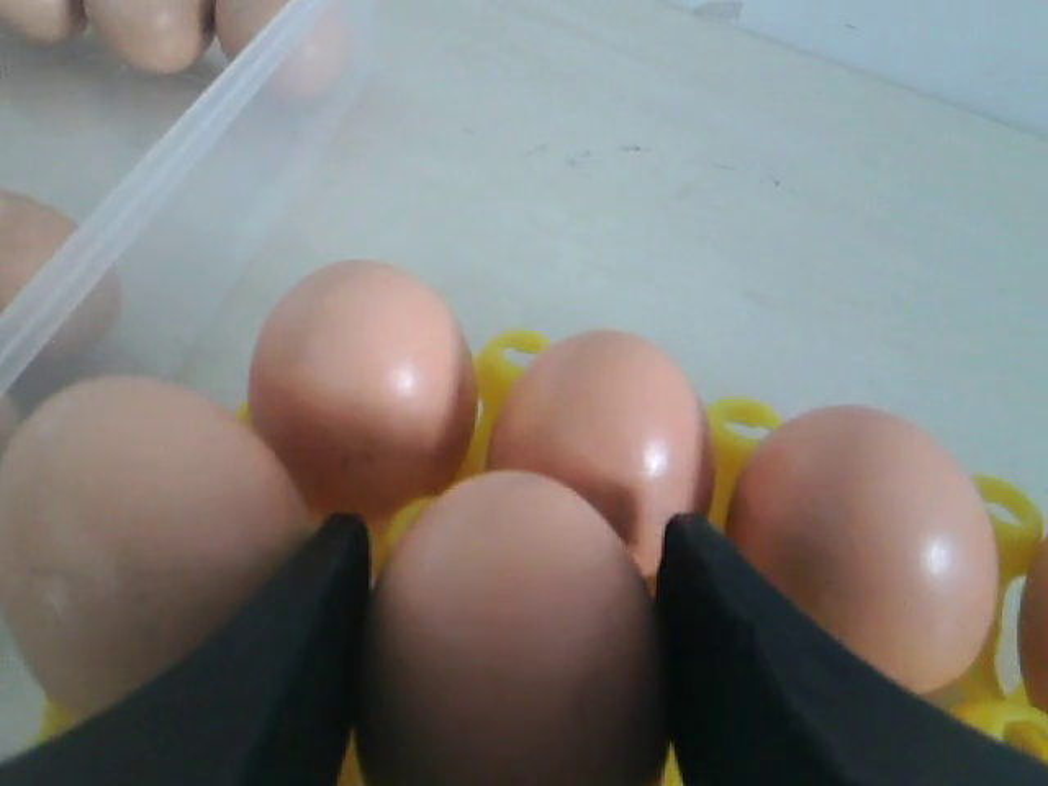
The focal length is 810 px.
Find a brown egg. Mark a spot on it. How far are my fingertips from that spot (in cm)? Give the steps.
Where the fingertips would meet: at (517, 572), depth: about 12.0 cm
Brown egg: at (510, 629), depth: about 9.2 cm
Ahead = object depth - fingertip depth = 9.2 - 12.0 = -2.8 cm
Right of the fingertips: about -0.1 cm
Down from the fingertips: about -0.1 cm
Total distance = sqrt(ahead^2 + right^2 + down^2) = sqrt((-2.8)^2 + (-0.1)^2 + (-0.1)^2) = 2.8 cm
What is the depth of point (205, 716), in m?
0.07
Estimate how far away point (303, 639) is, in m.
0.09
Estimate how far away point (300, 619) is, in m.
0.09
